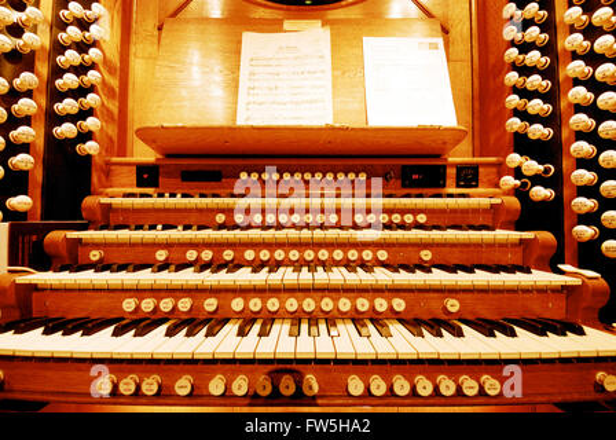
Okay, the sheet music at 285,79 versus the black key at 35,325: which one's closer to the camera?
the black key
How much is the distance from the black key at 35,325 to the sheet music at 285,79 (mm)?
664 mm
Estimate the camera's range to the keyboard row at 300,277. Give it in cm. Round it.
55 cm
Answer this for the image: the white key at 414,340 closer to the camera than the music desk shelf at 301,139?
yes
